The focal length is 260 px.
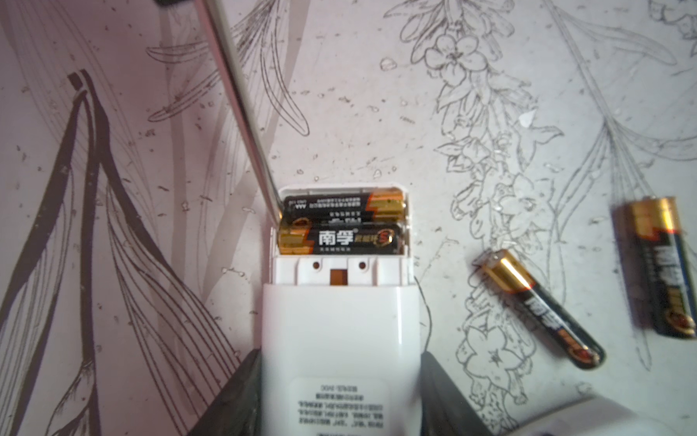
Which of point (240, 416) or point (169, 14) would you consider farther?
point (169, 14)

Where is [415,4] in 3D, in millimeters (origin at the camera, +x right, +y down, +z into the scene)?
(28, -84, 111)

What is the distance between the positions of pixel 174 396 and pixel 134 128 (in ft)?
0.35

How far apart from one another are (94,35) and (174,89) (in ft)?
0.17

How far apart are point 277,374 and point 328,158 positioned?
0.246ft

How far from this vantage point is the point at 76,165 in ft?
0.37

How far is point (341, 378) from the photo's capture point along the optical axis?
82mm

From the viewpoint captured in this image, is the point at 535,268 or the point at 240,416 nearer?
the point at 240,416

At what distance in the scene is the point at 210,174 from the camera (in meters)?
0.11

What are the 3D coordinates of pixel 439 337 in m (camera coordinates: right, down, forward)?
(0.033, 0.042, 0.099)

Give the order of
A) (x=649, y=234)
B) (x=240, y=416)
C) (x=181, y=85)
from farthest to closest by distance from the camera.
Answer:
(x=181, y=85)
(x=649, y=234)
(x=240, y=416)

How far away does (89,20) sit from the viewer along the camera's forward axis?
120 millimetres

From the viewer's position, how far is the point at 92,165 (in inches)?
4.47

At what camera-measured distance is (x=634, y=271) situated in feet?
0.32

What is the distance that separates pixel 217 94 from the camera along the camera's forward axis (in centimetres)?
11.3

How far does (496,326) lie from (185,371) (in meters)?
0.12

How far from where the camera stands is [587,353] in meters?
0.09

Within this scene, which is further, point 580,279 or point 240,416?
point 580,279

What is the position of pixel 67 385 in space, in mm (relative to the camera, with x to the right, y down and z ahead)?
(-118, 66, 106)

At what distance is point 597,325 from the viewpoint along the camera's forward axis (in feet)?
0.32

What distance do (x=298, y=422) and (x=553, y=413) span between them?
89 mm

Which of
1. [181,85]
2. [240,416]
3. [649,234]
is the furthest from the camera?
[181,85]

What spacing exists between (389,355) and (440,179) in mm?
63
